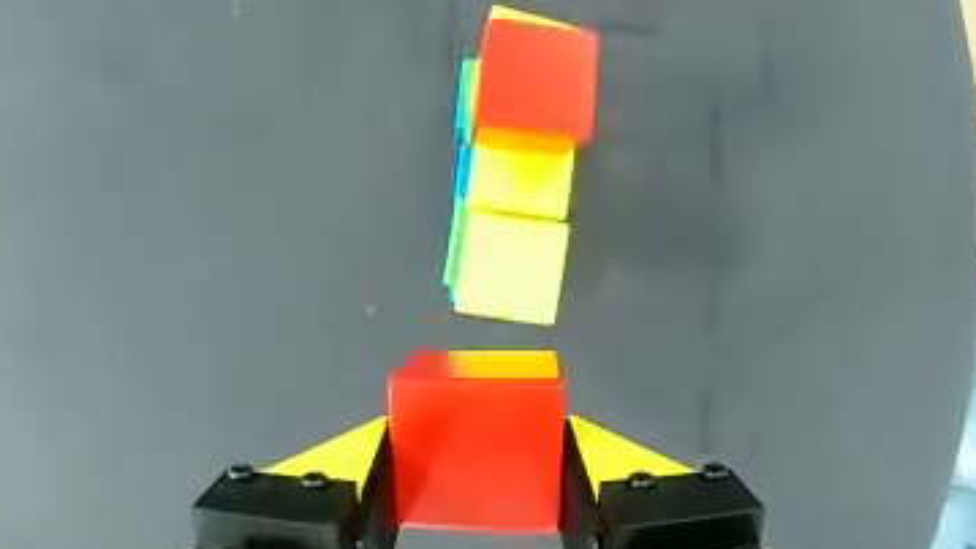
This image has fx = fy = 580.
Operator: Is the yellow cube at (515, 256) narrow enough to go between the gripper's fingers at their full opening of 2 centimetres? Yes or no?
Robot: no
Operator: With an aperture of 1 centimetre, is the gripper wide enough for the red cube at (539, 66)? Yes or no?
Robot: no
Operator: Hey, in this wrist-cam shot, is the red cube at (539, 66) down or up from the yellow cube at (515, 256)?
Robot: up
